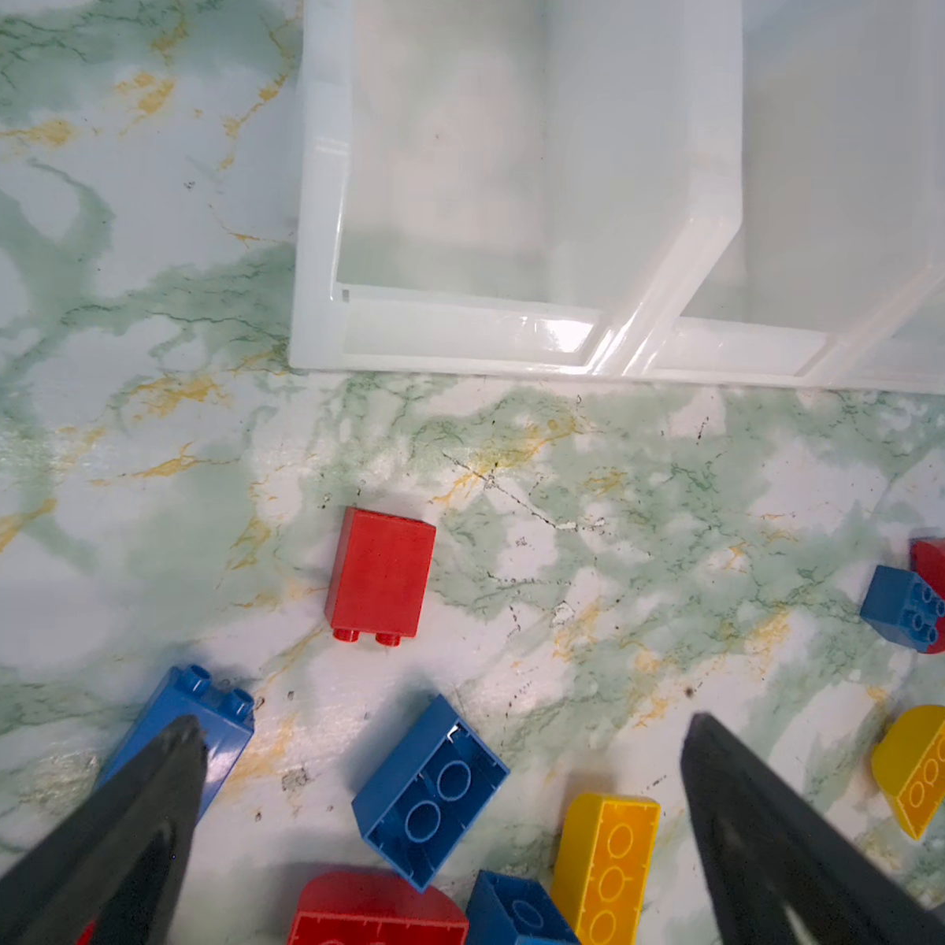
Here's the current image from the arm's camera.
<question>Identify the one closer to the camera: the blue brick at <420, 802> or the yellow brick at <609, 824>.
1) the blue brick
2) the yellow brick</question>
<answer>1</answer>
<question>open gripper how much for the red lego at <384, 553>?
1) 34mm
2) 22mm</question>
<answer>1</answer>
